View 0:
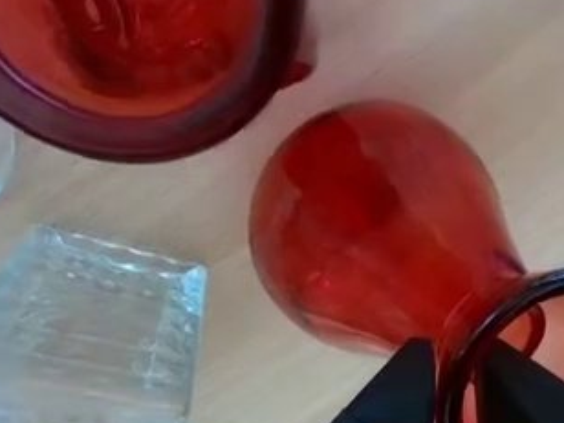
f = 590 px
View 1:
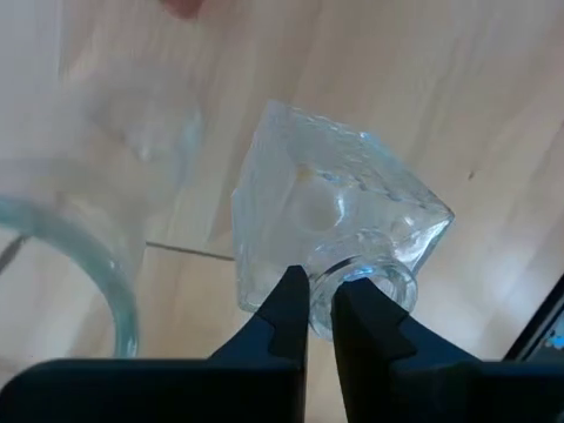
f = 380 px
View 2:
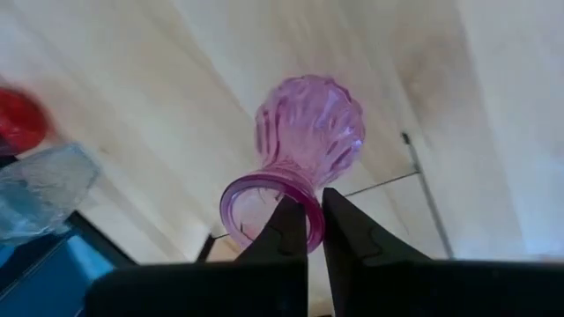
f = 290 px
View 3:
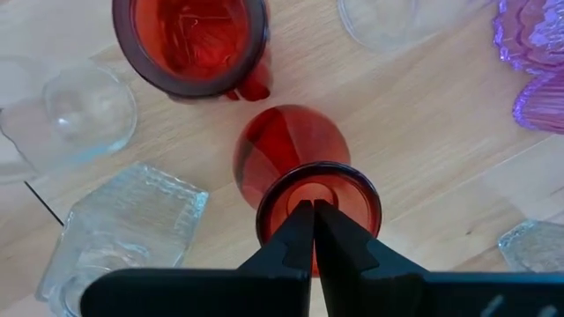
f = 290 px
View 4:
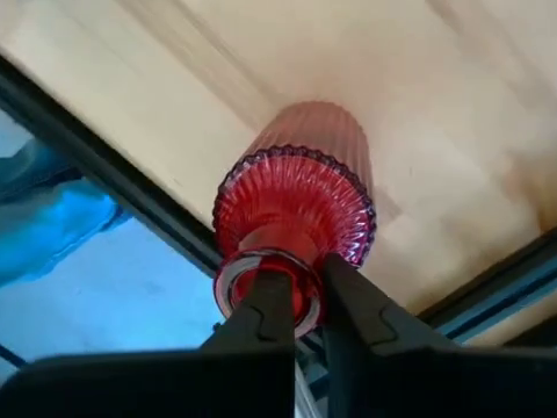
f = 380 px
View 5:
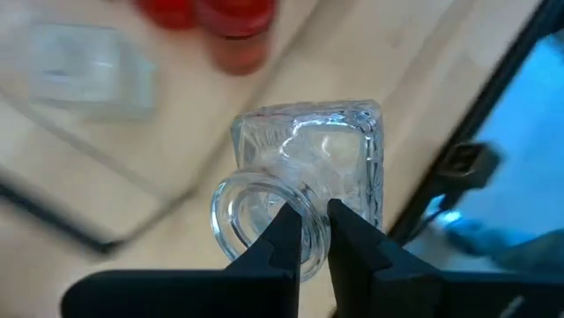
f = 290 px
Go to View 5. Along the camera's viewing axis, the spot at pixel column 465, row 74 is 35.7 cm out.
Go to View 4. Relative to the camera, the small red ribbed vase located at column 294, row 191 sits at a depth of 11.9 cm.
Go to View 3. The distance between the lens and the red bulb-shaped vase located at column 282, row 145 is 15.2 cm.
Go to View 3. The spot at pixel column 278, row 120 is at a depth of 16.7 cm.
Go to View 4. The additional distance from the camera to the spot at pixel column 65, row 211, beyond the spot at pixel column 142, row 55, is 49.4 cm.
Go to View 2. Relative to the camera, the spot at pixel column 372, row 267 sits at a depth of 5.4 cm.
